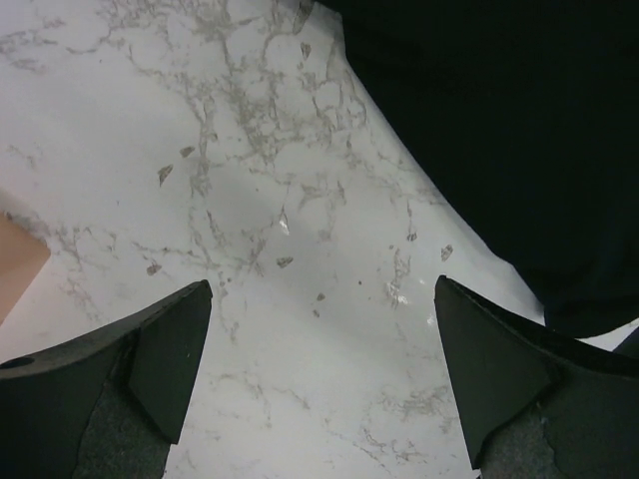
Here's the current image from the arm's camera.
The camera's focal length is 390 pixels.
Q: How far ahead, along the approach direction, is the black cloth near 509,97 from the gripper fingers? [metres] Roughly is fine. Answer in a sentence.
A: The fingertips would draw even with the black cloth near 509,97 after a forward move of 0.12 m.
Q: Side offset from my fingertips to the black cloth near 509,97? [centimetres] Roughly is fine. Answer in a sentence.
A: The sideways correction needed to align the end effector with the black cloth near 509,97 is 10 cm to the right.
